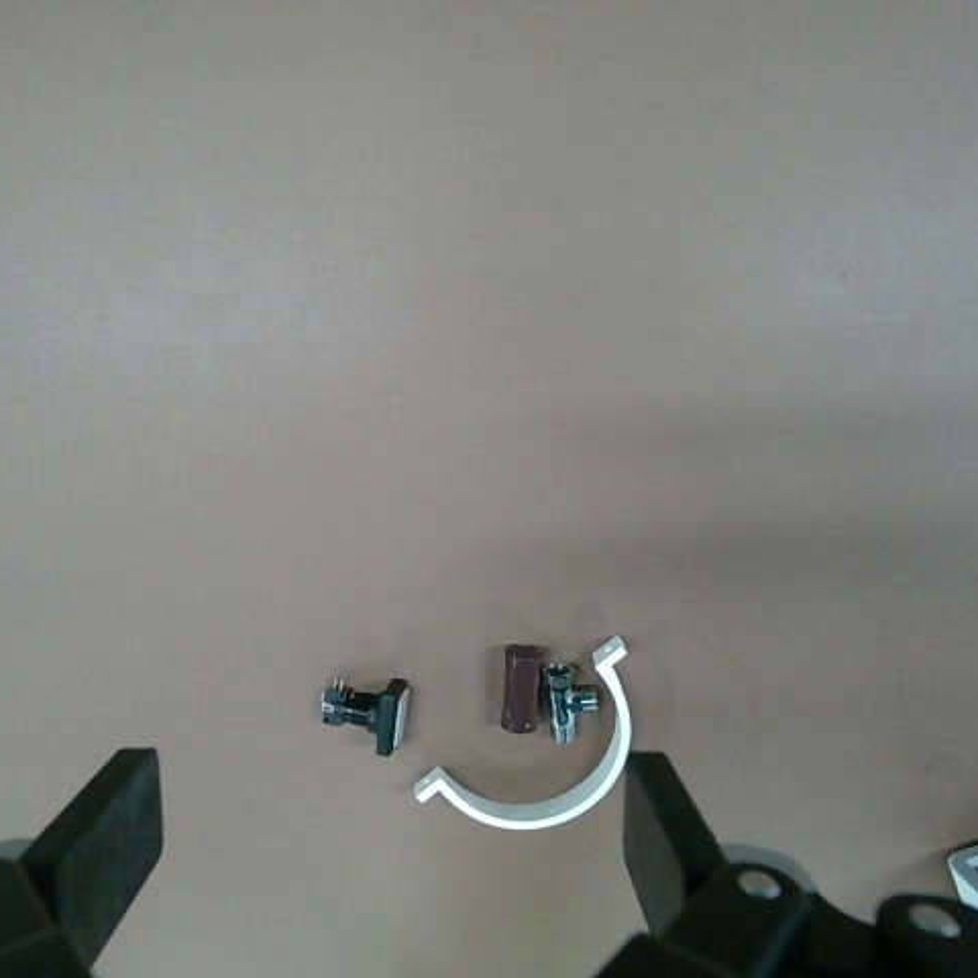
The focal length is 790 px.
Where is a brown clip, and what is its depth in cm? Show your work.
Location: (522, 687)
Opposite edges: (519, 733), (525, 645)
Size in the image = √((525 - 519)² + (733 - 645)²) = 88 px
True size ≈ 6.6 cm
Depth = focal length × true size / size in the image = 790 × 6.6 / 88 = 59.2 cm
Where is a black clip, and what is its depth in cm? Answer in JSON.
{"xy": [371, 712], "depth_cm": 59.5}
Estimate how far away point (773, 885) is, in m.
0.10
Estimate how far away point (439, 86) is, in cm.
53.6
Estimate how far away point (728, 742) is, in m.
0.62
